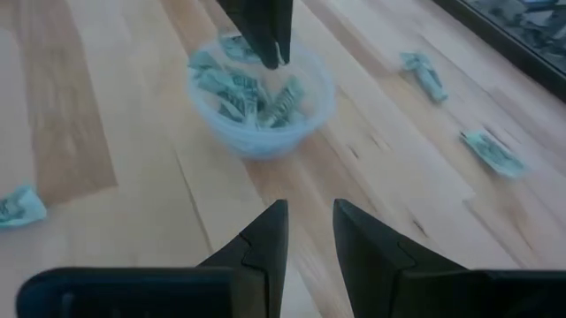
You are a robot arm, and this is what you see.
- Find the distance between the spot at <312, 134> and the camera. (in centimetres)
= 25.5
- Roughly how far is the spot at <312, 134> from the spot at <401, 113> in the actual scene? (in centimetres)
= 10.4
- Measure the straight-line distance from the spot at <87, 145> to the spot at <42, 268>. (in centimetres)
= 8.8
